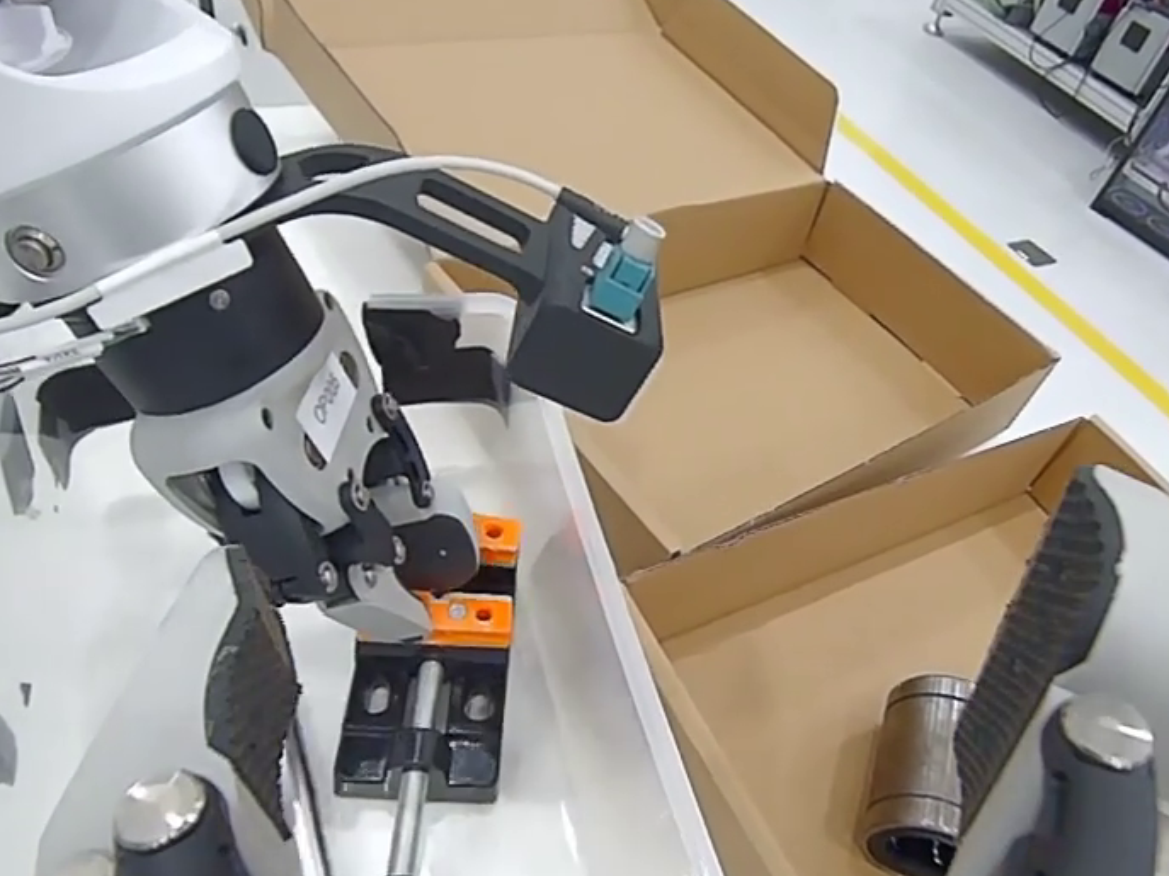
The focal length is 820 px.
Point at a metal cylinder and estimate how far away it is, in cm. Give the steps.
Pixel: (914, 776)
Edge pixels: (896, 874), (943, 673)
Span in the image = √((943 − 896)² + (874 − 673)²) = 206 px
True span ≈ 8.3 cm
Depth = focal length × true span / span in the image = 820 × 8.3 / 206 = 33.0 cm
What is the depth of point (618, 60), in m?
0.61
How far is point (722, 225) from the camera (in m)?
0.54
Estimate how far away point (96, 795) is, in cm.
7.9
